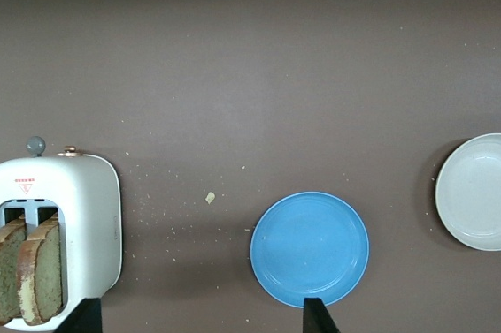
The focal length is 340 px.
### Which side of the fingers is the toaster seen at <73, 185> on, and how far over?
17.8 cm to the left, roughly.

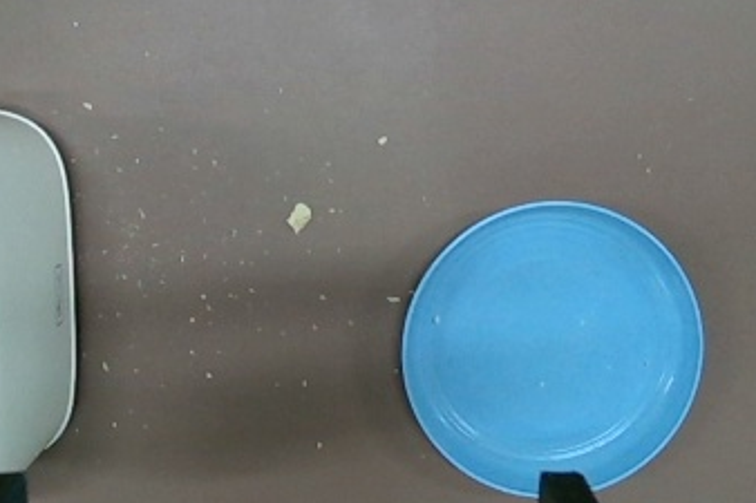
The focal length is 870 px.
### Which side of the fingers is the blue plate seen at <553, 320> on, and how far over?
15.2 cm to the right, roughly.

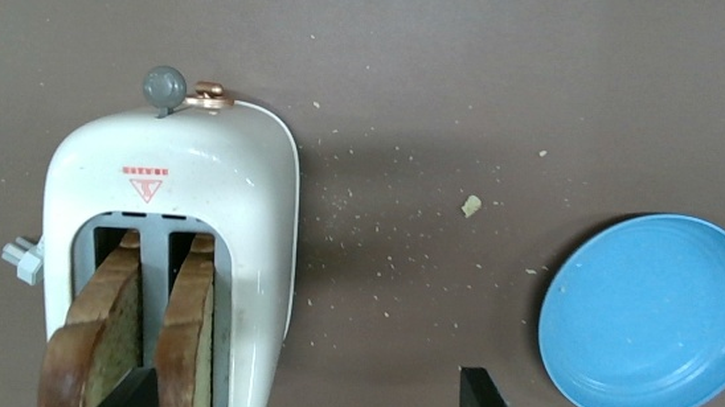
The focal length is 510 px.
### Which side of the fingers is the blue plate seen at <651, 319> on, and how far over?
29.0 cm to the right, roughly.

